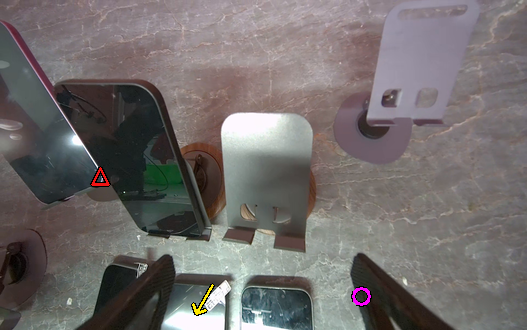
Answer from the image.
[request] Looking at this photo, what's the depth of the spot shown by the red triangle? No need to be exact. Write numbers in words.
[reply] nineteen centimetres
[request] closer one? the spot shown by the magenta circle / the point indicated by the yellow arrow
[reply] the spot shown by the magenta circle
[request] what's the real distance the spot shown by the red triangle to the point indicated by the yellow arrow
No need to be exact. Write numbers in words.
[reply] sixteen centimetres
